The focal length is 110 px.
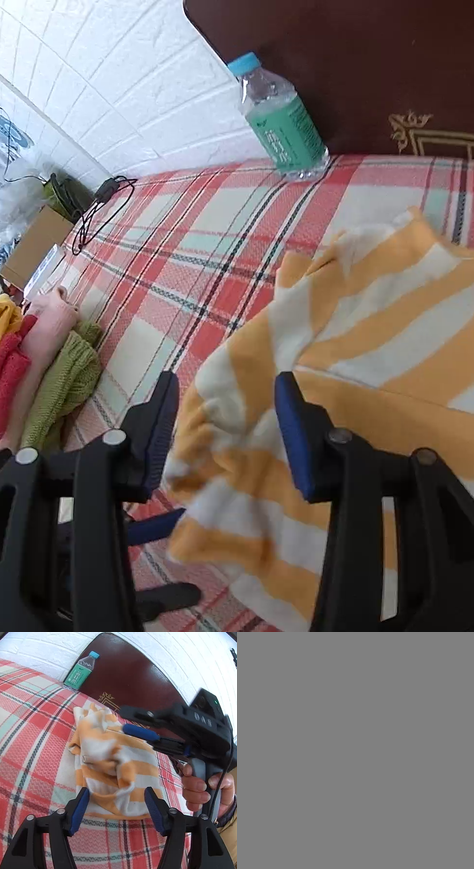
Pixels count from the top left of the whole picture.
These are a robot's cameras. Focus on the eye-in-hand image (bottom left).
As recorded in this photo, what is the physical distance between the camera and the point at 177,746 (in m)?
0.122

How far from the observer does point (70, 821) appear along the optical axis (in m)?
0.061

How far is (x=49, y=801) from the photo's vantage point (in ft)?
0.330

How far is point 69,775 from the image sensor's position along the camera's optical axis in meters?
0.141

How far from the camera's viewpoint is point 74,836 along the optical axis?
0.093 meters

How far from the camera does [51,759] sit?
0.450ft

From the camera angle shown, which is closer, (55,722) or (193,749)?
(193,749)

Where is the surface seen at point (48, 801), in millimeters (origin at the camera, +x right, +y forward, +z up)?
(-81, 100, -57)

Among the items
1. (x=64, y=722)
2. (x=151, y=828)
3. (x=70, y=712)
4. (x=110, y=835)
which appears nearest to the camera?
(x=110, y=835)

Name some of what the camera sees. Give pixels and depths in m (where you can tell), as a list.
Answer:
- dark wooden headboard [127, 679]: 0.315 m
- green label [80, 674]: 0.268 m
- plaid bedspread [16, 734]

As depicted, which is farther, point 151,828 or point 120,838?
point 151,828

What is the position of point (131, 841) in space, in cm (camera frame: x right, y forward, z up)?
(2.0, 12.6, -13.4)

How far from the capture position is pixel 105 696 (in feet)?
1.146

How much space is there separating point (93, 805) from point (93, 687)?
347 mm

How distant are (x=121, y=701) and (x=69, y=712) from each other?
8.07 inches

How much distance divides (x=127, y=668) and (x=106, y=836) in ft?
1.363

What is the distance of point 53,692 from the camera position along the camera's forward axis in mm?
232
